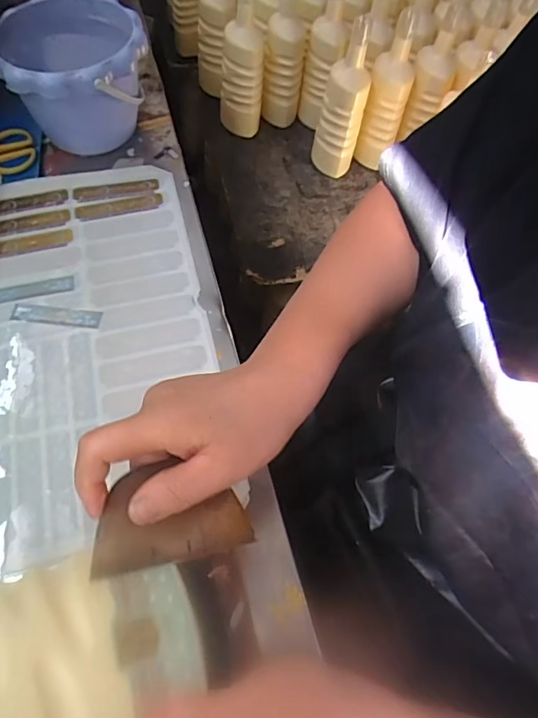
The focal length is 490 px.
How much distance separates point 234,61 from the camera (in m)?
0.849

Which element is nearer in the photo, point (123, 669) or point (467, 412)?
point (123, 669)

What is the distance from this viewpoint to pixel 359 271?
353mm

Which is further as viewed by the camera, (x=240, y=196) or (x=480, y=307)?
(x=240, y=196)

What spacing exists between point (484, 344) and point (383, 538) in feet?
0.575

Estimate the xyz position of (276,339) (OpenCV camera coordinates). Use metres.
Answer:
(0.005, -0.013, 0.325)

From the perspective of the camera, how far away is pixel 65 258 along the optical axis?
48.7 cm

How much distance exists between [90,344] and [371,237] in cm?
26.2

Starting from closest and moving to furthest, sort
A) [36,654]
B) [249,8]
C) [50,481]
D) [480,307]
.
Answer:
1. [36,654]
2. [480,307]
3. [50,481]
4. [249,8]

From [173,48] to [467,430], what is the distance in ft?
3.917

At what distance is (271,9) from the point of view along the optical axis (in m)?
0.873

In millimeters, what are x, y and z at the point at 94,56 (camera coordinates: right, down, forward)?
(-206, -357, 561)

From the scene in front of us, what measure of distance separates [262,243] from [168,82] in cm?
60.8

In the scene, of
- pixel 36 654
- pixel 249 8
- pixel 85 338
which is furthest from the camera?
pixel 249 8

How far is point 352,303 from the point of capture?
34.3 cm

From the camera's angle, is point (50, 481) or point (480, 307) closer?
point (480, 307)

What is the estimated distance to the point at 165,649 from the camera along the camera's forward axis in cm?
24.2

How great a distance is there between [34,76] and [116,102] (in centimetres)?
7.8

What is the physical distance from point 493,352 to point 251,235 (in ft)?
2.105

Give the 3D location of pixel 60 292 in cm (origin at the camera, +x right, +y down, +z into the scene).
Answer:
(-20.2, -6.5, 46.9)

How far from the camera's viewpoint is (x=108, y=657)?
232 millimetres

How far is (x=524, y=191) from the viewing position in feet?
0.790

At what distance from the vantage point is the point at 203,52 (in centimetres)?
97.4
